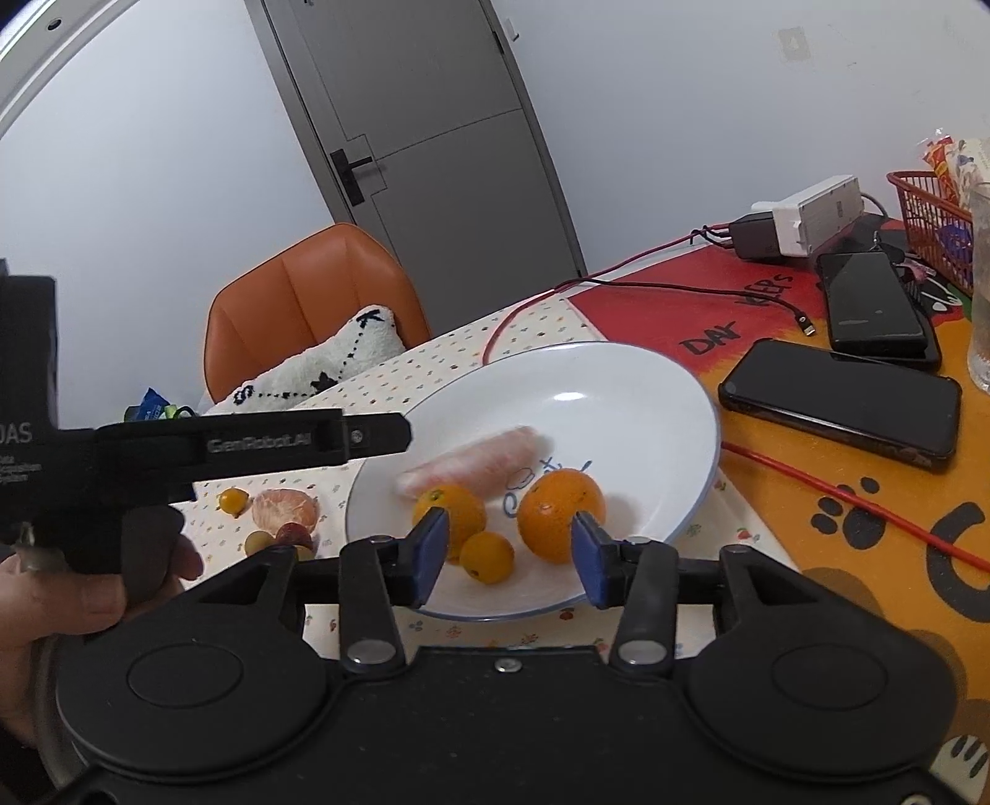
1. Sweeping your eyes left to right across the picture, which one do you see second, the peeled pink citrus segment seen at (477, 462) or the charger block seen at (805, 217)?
the charger block
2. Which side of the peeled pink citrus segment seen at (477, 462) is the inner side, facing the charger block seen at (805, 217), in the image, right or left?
right
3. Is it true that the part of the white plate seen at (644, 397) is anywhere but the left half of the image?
yes
